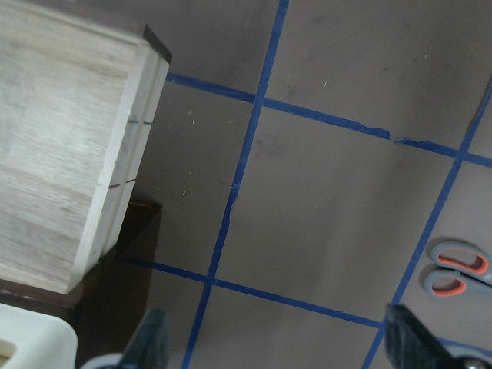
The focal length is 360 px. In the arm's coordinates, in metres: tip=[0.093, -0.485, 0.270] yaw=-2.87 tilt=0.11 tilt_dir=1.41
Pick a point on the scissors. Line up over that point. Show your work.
Scissors: at (470, 277)
Spot straight below the gripper: (270, 187)
Error right in the picture ≈ 0.248 m
Error up in the picture ≈ -0.120 m
Picture right, in the arm's axes = (cos(yaw), sin(yaw)) = (cos(-2.87), sin(-2.87)) = (-0.963, -0.268)
Picture up, in the arm's axes = (-sin(yaw), cos(yaw)) = (0.268, -0.963)
Move = error right × picture right + error up × picture up = 0.248 × (-0.963, -0.268) + (-0.120) × (0.268, -0.963) = (-0.271, 0.049) m
Target = tip + move = (0.093, -0.485) + (-0.271, 0.049) = (-0.178, -0.436) m
Distance to move = √((-0.271)² + 0.049²) = 0.275 m
Already lined up (within 0.02 m)? 0.275 ≥ 0.02, so no
